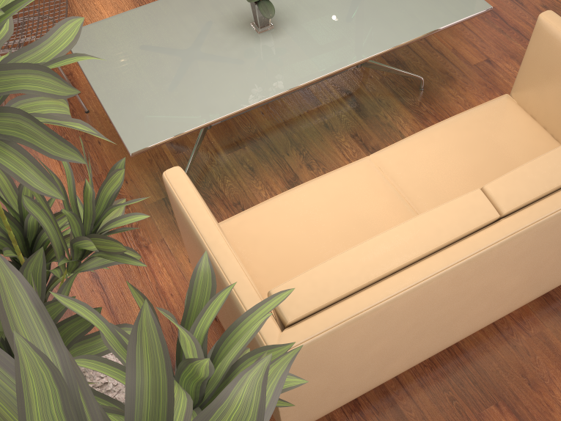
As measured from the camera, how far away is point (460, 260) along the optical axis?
201 cm

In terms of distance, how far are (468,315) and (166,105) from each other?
5.12 ft

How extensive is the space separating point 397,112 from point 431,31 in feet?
1.89

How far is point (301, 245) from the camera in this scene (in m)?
2.55

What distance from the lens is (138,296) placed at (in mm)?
1239

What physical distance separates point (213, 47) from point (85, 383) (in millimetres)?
2634

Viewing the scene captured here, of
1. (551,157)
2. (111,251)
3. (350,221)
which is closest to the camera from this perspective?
(111,251)

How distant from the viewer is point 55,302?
1344 mm

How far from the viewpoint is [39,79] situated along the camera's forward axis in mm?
1323

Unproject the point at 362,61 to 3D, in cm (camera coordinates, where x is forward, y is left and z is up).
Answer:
(302, -38, 67)

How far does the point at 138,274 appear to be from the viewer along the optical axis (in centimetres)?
304

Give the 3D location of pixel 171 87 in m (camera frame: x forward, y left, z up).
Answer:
(2.98, 0.48, 0.54)

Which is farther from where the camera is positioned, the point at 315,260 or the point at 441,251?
the point at 315,260

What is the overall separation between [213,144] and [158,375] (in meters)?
2.80

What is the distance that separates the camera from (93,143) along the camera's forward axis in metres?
3.61

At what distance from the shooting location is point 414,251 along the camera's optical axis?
2012mm

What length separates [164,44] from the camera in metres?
3.18

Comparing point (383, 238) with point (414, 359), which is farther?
point (414, 359)

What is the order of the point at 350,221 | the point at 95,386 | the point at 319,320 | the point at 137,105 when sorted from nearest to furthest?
the point at 319,320
the point at 95,386
the point at 350,221
the point at 137,105

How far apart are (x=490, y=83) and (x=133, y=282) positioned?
2243 millimetres

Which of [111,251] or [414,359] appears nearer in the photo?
[111,251]

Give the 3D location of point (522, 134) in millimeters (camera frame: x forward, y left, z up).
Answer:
(2852, -1064, 332)

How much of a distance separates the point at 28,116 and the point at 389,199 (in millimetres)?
1614
